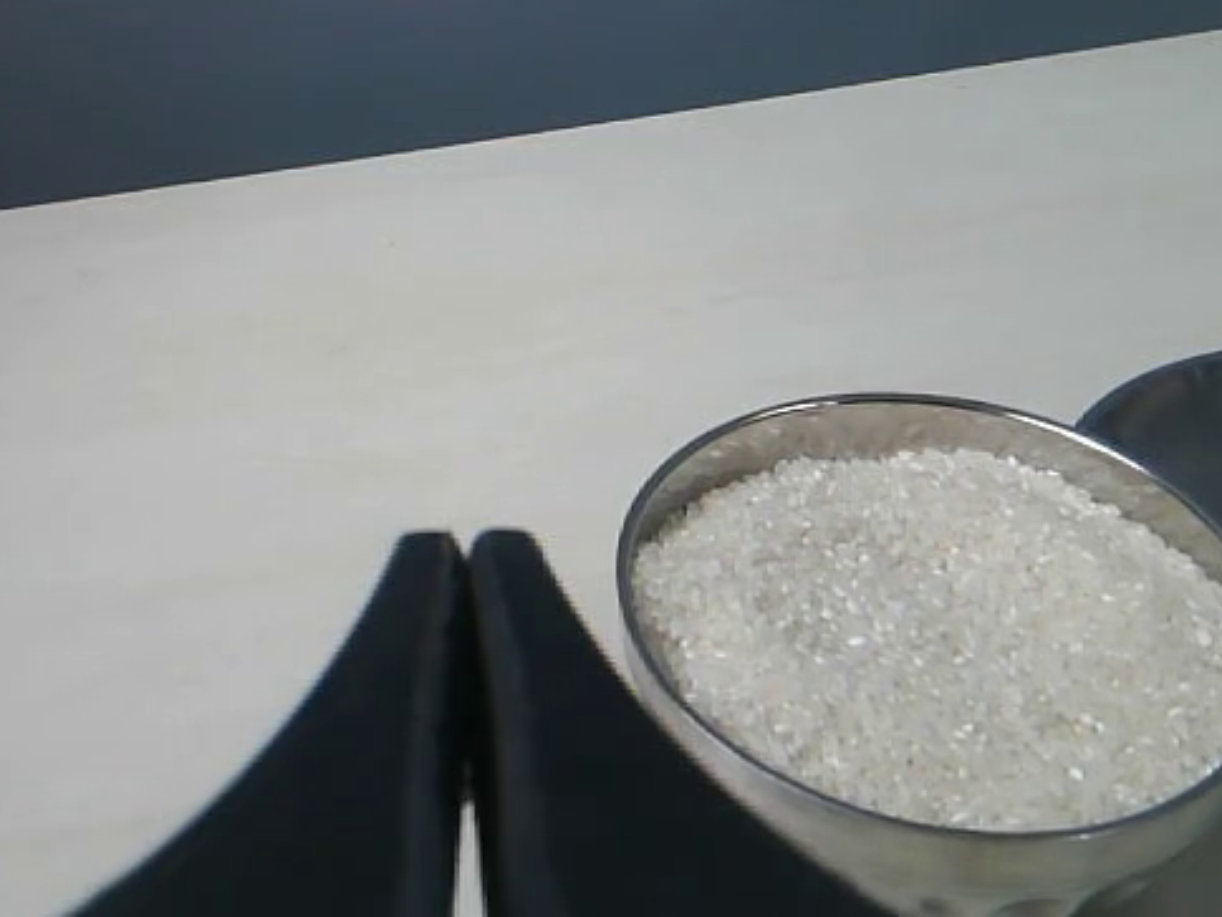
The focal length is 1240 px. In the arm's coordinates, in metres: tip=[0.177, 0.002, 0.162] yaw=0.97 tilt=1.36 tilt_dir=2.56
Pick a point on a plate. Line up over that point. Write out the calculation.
Plate: at (1192, 413)
Going straight down, the gripper lands: below the picture
Error right in the picture ≈ 0.224 m
Error up in the picture ≈ 0.234 m
Picture right, in the arm's axes = (cos(yaw), sin(yaw)) = (cos(0.97), sin(0.97)) = (0.565, 0.825)
Picture up, in the arm's axes = (-sin(yaw), cos(yaw)) = (-0.825, 0.565)
Move = error right × picture right + error up × picture up = 0.224 × (0.565, 0.825) + 0.234 × (-0.825, 0.565) = (-0.066, 0.317) m
Goal = tip + move = (0.177, 0.002) + (-0.066, 0.317) = (0.111, 0.319) m
Length of the move = √((-0.066)² + 0.317²) = 0.324 m
Lined up before the move (within 0.02 m)? 0.324 ≥ 0.02, so no
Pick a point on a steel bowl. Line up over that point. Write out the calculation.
Steel bowl: at (1061, 862)
Going straight down, the gripper lands: below the picture
Error right in the picture ≈ 0.099 m
Error up in the picture ≈ 0.051 m
Picture right, in the arm's axes = (cos(yaw), sin(yaw)) = (cos(0.97), sin(0.97)) = (0.565, 0.825)
Picture up, in the arm's axes = (-sin(yaw), cos(yaw)) = (-0.825, 0.565)
Move = error right × picture right + error up × picture up = 0.099 × (0.565, 0.825) + 0.051 × (-0.825, 0.565) = (0.014, 0.110) m
Goal = tip + move = (0.177, 0.002) + (0.014, 0.110) = (0.191, 0.112) m
Length of the move = √(0.014² + 0.110²) = 0.111 m
Lined up before the move (within 0.02 m)? 0.111 ≥ 0.02, so no
